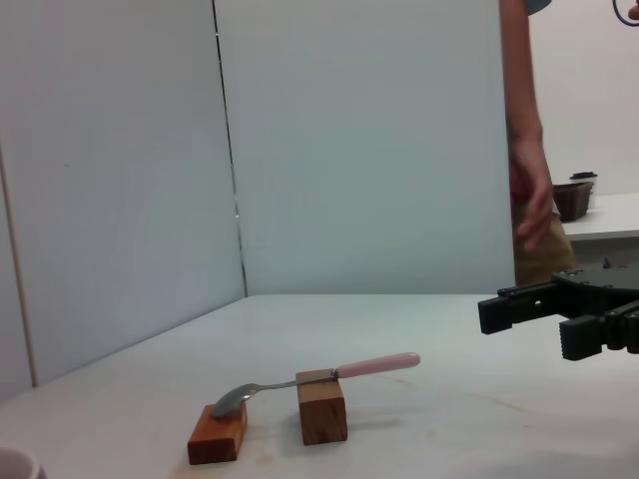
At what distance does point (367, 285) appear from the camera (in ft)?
2.634

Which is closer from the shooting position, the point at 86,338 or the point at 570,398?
the point at 570,398

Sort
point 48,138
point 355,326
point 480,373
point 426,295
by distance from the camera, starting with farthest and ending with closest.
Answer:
point 426,295 → point 355,326 → point 48,138 → point 480,373

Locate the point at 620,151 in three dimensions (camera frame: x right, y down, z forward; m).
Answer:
(0.942, -0.279, 1.881)

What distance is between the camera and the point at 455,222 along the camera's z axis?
2.430ft

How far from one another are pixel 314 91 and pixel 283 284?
0.269 m

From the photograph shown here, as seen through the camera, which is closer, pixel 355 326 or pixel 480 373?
pixel 480 373

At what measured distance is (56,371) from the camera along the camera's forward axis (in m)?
0.586

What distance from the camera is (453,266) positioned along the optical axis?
2.462 feet

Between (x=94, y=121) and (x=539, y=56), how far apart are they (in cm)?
167.9

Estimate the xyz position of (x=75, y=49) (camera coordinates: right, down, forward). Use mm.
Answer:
(-239, -195, 619)

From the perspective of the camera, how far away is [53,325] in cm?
58.5

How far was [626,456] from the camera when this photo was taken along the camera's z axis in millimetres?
329

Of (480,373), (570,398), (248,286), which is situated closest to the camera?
(570,398)

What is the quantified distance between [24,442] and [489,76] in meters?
0.588

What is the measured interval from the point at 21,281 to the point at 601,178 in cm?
180.6

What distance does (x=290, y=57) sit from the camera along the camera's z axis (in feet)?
2.625

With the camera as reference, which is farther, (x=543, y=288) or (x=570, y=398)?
(x=570, y=398)

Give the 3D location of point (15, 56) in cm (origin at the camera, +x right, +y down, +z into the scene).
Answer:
(-27.0, -16.9, 55.8)

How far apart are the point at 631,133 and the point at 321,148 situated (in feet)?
4.727

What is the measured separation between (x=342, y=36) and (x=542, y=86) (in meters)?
1.400

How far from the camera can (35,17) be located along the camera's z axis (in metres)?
0.578

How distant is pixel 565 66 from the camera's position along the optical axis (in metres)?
1.917
